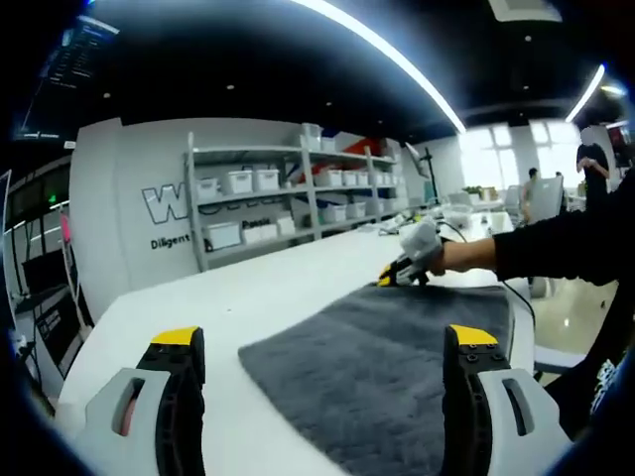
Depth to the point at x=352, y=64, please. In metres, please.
About 2.11 m.
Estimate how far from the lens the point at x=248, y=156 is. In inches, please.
Roughly 96 in from the viewpoint.
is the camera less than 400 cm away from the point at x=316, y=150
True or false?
True
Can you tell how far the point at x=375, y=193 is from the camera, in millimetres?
Around 3706 mm.
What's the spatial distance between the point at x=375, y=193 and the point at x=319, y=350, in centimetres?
I get 370 cm.
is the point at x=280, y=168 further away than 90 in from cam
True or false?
True
